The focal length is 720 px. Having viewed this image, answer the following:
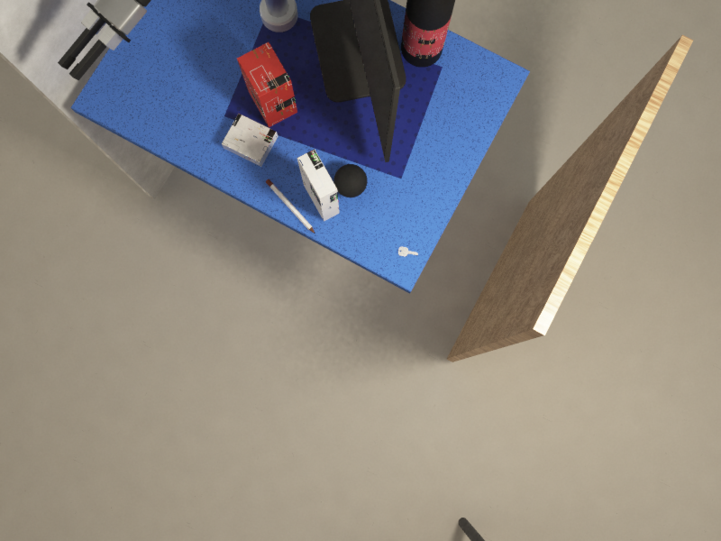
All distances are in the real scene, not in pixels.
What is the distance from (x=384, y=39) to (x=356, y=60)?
442 mm

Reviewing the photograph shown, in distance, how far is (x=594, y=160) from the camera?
139.2 centimetres

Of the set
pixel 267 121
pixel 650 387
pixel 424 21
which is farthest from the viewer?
pixel 650 387

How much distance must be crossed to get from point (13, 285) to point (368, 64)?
56.06 inches

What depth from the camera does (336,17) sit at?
1.510m

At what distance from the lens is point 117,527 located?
2.058m

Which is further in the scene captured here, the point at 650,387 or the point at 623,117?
the point at 650,387

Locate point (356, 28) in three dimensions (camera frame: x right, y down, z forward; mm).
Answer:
(-8, -475, 1406)

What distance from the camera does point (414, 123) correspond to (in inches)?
58.38

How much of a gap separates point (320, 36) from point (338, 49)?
4.7cm

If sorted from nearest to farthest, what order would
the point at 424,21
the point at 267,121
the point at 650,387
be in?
the point at 424,21 → the point at 267,121 → the point at 650,387

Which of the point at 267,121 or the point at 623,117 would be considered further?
the point at 267,121

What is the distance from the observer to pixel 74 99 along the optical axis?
1.539 m

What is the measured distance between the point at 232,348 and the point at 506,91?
112.3cm

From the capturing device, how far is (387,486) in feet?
6.832

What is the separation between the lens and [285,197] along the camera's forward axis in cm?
144.6

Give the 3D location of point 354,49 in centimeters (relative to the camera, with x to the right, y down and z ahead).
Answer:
(-1.2, -46.3, 149.8)

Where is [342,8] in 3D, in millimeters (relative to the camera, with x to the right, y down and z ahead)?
(-37, -553, 1513)

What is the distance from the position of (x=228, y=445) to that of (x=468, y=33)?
1.491 m

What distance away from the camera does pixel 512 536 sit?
2062 mm

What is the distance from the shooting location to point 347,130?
58.24 inches

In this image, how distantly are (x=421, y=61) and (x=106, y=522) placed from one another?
5.085ft

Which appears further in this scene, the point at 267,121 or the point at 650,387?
the point at 650,387
